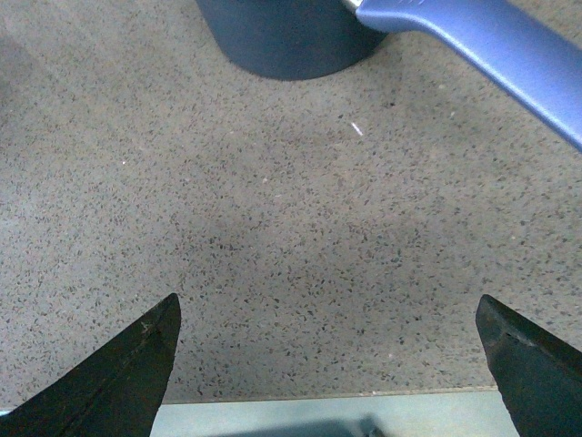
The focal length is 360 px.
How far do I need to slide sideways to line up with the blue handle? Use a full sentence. To line the gripper up with the blue handle, it needs to move 8.5 cm right.
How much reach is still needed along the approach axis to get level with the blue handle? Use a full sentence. The approach depth from the fingertips to the blue handle is about 8.2 cm.
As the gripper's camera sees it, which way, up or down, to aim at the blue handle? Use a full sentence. For the jaws to point directly at the blue handle, the camera frame direction is up.
